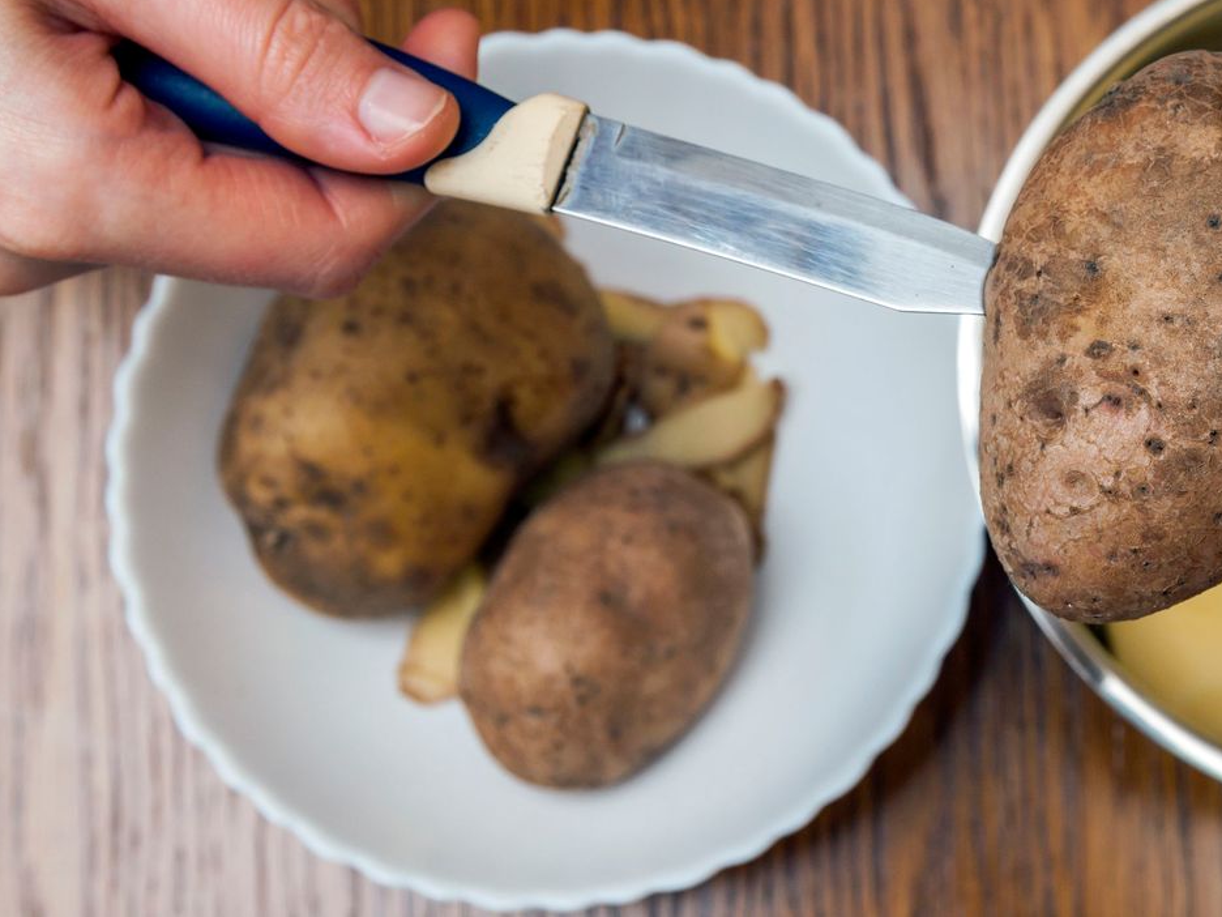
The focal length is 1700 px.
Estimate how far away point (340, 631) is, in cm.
45.7
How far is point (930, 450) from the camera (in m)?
0.45
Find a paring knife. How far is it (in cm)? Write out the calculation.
Position in the image: (644, 191)
Edges: (122, 64), (985, 272)
Size in the image = sqrt((985 - 122)^2 + (272 - 64)^2) = 888 px
Physical size ≈ 16.9 cm
Distance = focal length * physical size / size in the image = 1700 * 16.9 / 888 = 32.4 cm
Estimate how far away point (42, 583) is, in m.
0.47
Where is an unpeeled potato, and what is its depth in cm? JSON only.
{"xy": [1176, 338], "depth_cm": 28.8}
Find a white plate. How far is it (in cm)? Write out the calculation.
Position in the image: (810, 600)
Edges: (187, 733), (949, 392)
Size in the image = sqrt((949 - 187)^2 + (733 - 392)^2) = 835 px
Physical size ≈ 21.8 cm
Distance = focal length * physical size / size in the image = 1700 * 21.8 / 835 = 44.4 cm
